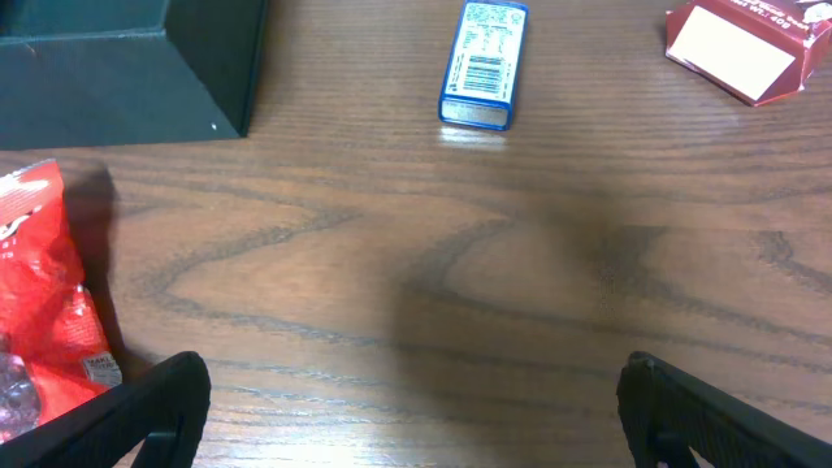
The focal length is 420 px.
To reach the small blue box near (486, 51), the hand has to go right.
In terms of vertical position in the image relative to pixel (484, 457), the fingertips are further up.
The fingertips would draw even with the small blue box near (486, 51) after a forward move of 0.181 meters.
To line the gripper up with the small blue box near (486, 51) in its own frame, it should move 0.040 meters to the right and 0.065 meters up.
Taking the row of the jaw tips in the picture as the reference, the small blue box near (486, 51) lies above it.
